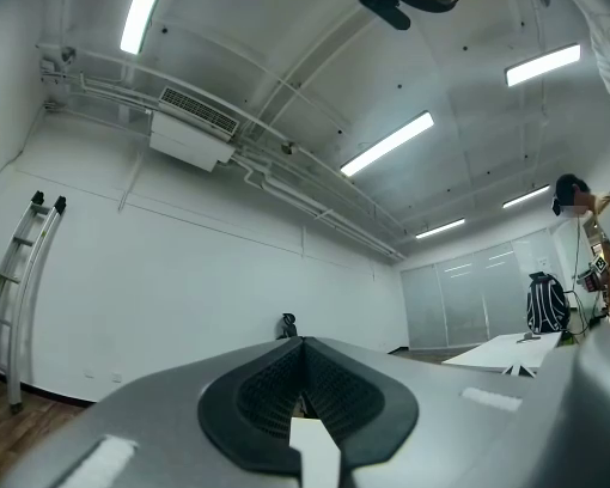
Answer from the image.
(1) Determine whether the spot at pixel (x=231, y=130) is positioned at a distance of less than 10 ft from the camera. Return JSON.
Solution: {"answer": true}
(2) Compare the depth of the spot at pixel (x=319, y=194) and the spot at pixel (x=394, y=310); which is closer to the camera? Return JSON.
Solution: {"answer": "spot at pixel (x=319, y=194)"}
(3) Please give distance of the spot at pixel (x=394, y=310) from the spot at pixel (x=319, y=194). Measure in feet. Return JSON.
Solution: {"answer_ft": 11.6}
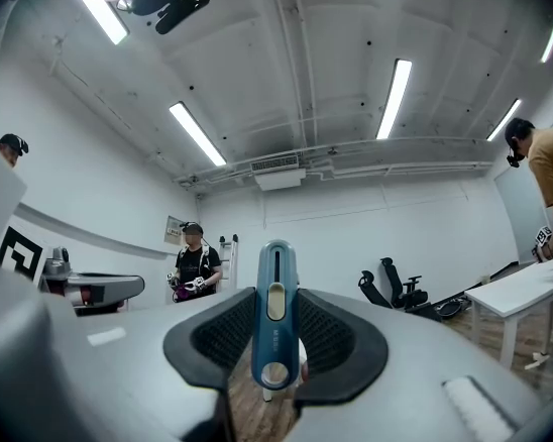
(4) Determine whether the spot at pixel (x=259, y=343) is positioned at a distance of less than 0.15 ft from the camera. Return JSON.
Solution: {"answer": false}
(5) Please give distance of the spot at pixel (x=259, y=343) from the spot at pixel (x=402, y=127). Measure in feet. Return JSON.
Solution: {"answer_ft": 10.1}
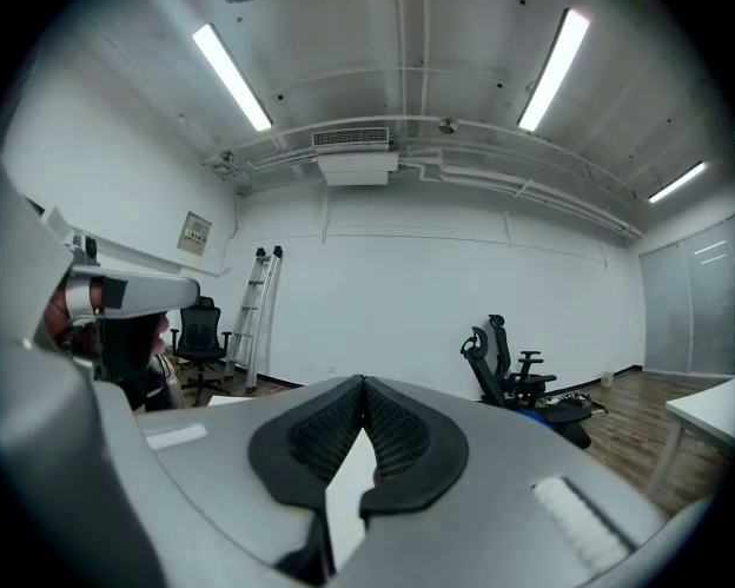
(6) Determine whether the spot at pixel (x=348, y=190) is positioned at a distance of less than 5 ft from the camera. Return JSON.
Solution: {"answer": false}
(7) Please give distance of the spot at pixel (x=231, y=376) from the spot at pixel (x=250, y=264). Measure in feet. Return JSON.
Solution: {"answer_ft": 5.6}
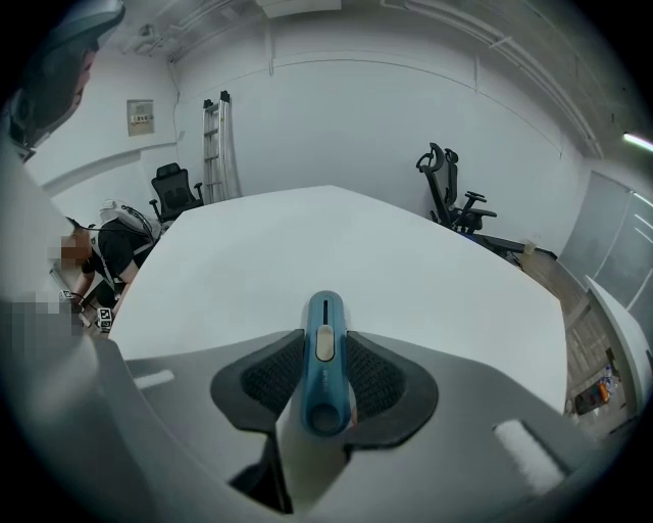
(8) Determine whether the spot at pixel (x=348, y=167) is positioned at a distance of less than 3 ft from the camera. Return JSON.
Solution: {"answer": false}
(9) Please give distance of the spot at pixel (x=351, y=210) from the spot at pixel (x=285, y=170). Measure in feet. Return JSON.
Solution: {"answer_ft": 6.3}
